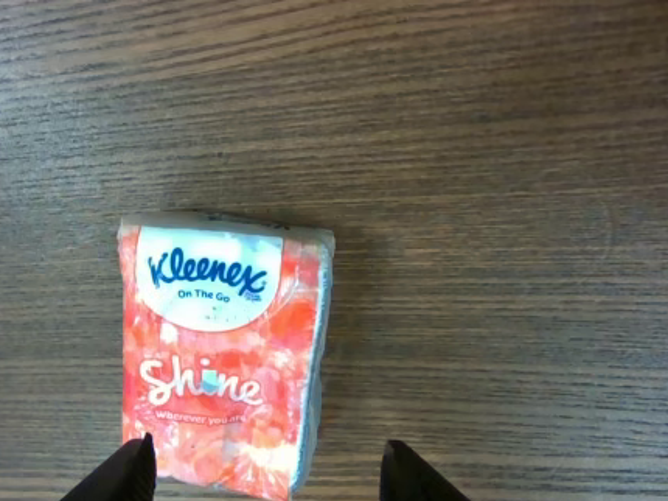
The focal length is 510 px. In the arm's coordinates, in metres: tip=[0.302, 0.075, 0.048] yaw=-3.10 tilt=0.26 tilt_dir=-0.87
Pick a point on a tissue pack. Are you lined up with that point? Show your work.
Tissue pack: at (226, 357)
Where the gripper would land: (288, 386)
Error right in the picture ~ -0.016 m
Error up in the picture ~ 0.007 m
Picture right, in the arm's axes = (cos(yaw), sin(yaw)) = (cos(-3.10), sin(-3.10)) = (-0.999, -0.042)
Picture up, in the arm's axes = (-sin(yaw), cos(yaw)) = (0.042, -0.999)
Move = error right * picture right + error up * picture up = -0.016 * (-0.999, -0.042) + 0.007 * (0.042, -0.999) = (0.016, -0.006) m
Goal = tip + move = (0.302, 0.075) + (0.016, -0.006) = (0.318, 0.069) m
Distance to move = sqrt(0.016**2 + (-0.006)**2) = 0.017 m
Lined up (within 0.02 m)? 0.017 < 0.02, so yes
